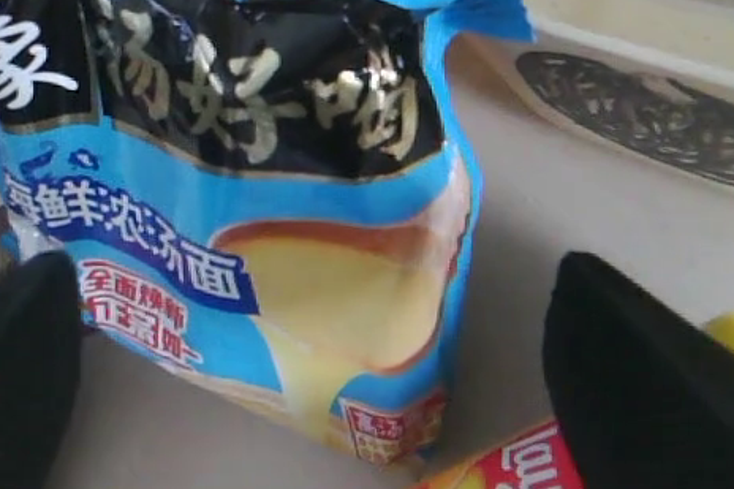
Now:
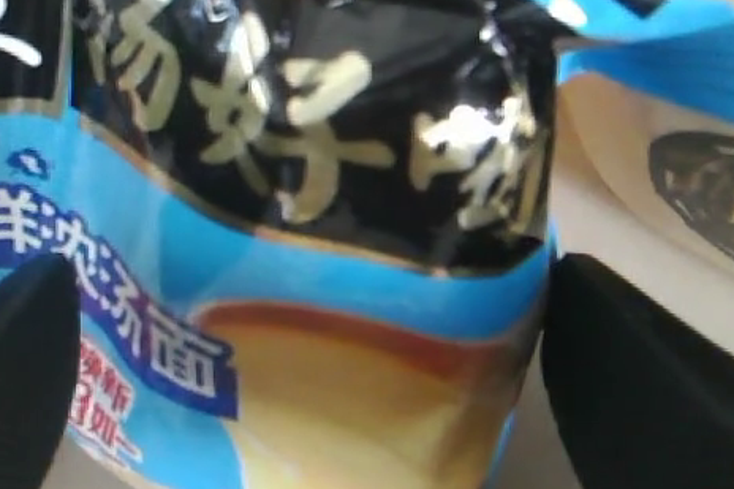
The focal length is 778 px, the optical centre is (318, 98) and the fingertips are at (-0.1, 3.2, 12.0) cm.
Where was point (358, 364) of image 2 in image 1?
[323, 254]
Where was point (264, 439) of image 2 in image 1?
[280, 324]
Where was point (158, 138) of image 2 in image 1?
[166, 123]
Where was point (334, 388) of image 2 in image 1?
[313, 275]
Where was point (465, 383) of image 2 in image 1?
[396, 256]
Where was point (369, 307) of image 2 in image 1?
[318, 212]
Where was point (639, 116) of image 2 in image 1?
[500, 50]
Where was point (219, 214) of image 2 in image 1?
[211, 167]
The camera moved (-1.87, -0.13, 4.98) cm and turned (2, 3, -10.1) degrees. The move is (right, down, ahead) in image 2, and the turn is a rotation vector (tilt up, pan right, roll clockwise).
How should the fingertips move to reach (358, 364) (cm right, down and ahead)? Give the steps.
Match in image 1: (323, 254)
Lens distortion: small
Without the rotation = (323, 254) rotated by (-2, -3, 10.1) degrees = (252, 278)
Parallax in x = 252 - 358 = -106 px
Pixels from centre = 252 - 318 = -66 px
Depth = (focal length * move right - pixels from centre * move ahead) / parallax = (778 * (-1.87) - (-66) * 4.98) / (-106) = (-1454.86 - (-328.68)) / (-106) = -1126.18 / (-106) = 10.6 cm
Right of the camera = (x - centre x) * depth / focal length = (358 - 318) * 10.6 / 778 = 0.5 cm
Down from the camera = (y - centre y) * depth / focal length = (364 - 98) * 10.6 / 778 = 3.6 cm
From the fingertips = (right, down, depth) - fingertips = (0.5, 3.6, 10.6) - (-0.1, 3.2, 12.0) = (0.6, 0.4, -1.4) cm
Would the fingertips close on that exact spot? yes
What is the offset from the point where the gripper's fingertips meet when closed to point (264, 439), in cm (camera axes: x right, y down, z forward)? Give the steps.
Match in image 1: (280, 324)
Lens distortion: small
Without the rotation = (280, 324) rotated by (-2, -3, 10.1) degrees = (196, 341)
Parallax in y = 341 - 439 = -98 px
Pixels from centre = 341 - 98 = 243 px
Depth = (focal length * move down - pixels from centre * move ahead) / parallax = (778 * (-0.13) - 243 * 4.98) / (-98) = (-101.14 - 1210.14) / (-98) = -1311.28 / (-98) = 13.4 cm
Right of the camera = (x - centre x) * depth / focal length = (264 - 318) * 13.4 / 778 = -0.9 cm
Down from the camera = (y - centre y) * depth / focal length = (439 - 98) * 13.4 / 778 = 5.9 cm
From the fingertips = (right, down, depth) - fingertips = (-0.9, 5.9, 13.4) - (-0.1, 3.2, 12.0) = (-0.8, 2.7, 1.4) cm
Would the fingertips close on that exact spot? no
